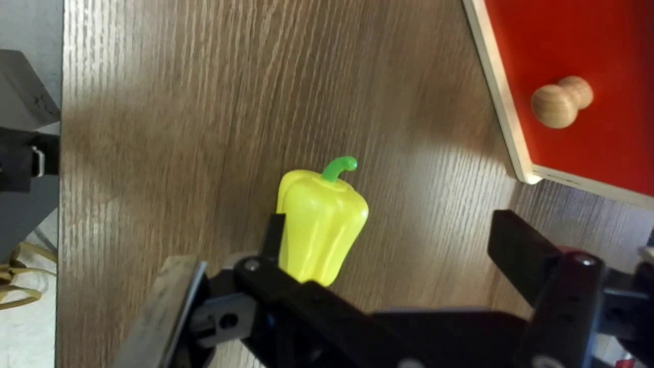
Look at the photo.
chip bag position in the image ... not in view
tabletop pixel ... x=205, y=127
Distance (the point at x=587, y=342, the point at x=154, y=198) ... 18.8 cm
